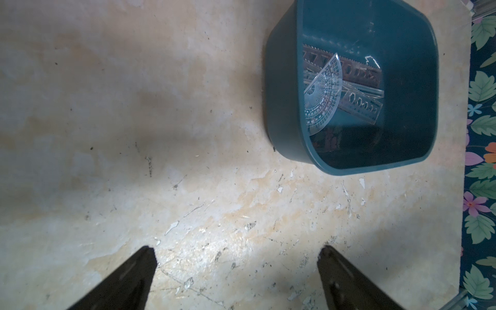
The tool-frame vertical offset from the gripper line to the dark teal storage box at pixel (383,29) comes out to 4.8 inches up.
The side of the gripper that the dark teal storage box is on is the right.
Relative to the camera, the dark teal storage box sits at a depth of 8.6 inches.
